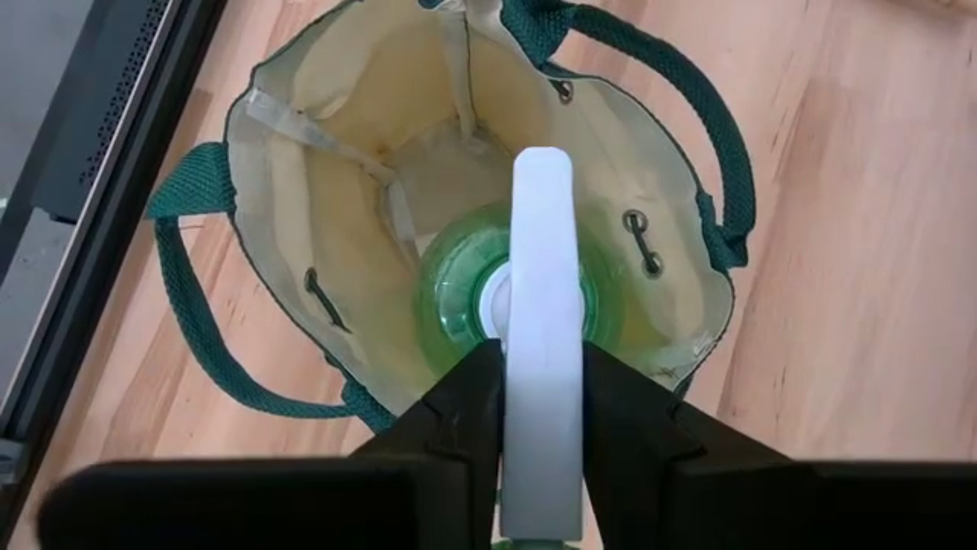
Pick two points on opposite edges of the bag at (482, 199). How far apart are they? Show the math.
Actual size ≈ 21.2 cm
Edge pixels: (158, 241), (748, 166)
Size in the image = √((748 - 158)² + (241 - 166)²) = 595 px
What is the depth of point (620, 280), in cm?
17.9
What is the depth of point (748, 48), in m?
0.314
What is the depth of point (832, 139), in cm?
30.4
